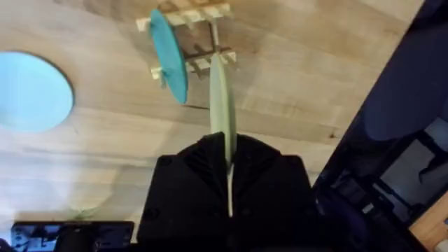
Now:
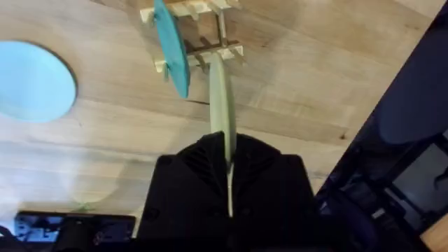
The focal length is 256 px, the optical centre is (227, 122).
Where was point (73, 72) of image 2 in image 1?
[70, 81]
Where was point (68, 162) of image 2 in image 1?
[66, 170]
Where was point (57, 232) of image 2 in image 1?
[55, 241]
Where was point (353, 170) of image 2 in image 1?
[341, 168]
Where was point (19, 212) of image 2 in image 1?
[16, 223]
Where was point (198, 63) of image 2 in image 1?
[193, 69]
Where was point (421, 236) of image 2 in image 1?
[409, 228]
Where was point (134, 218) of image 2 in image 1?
[132, 223]
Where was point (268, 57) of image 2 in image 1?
[259, 62]
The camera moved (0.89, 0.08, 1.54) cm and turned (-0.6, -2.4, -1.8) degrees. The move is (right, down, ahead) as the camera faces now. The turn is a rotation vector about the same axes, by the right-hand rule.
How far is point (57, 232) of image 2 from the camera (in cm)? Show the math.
In image 1: (55, 241)
Lens distortion: small
With the camera's turn undone = (55, 241) rotated by (0.6, 2.4, 1.8) degrees = (67, 230)
Shift in x = 67 - 57 = 10 px
Pixels from centre = 67 - 227 = -160 px
Depth = (focal length * move right - pixels from centre * move ahead) / shift = (256 * 0.89 - (-160) * 1.54) / 10 = (227.84 - (-246.4)) / 10 = 474.24 / 10 = 47.4 cm
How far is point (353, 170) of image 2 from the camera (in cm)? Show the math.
In image 1: (341, 168)
Lens distortion: small
With the camera's turn undone = (341, 168) rotated by (0.6, 2.4, 1.8) degrees = (352, 170)
Shift in x = 352 - 353 = -1 px, too small to triangulate
Depth by eye ≈ 196.5 cm
